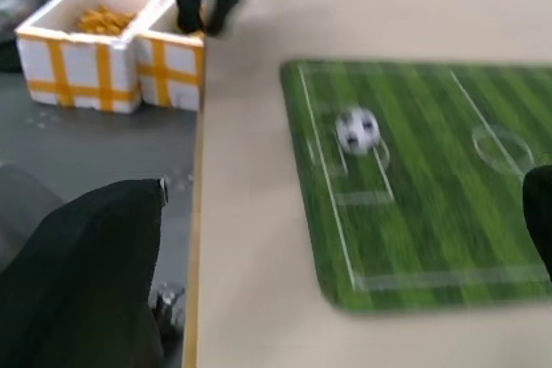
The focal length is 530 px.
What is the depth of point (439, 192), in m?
0.258
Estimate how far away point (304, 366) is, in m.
0.179
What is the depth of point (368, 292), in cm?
20.6
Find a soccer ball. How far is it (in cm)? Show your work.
Position in the image: (356, 127)
Edge pixels: (337, 138), (378, 124)
Apparent size = √((378 − 337)² + (138 − 124)²) = 43 px
Actual size ≈ 2.3 cm
Distance from the camera = focal length × actual size ÷ apparent size = 530 × 2.3 ÷ 43 = 28.3 cm
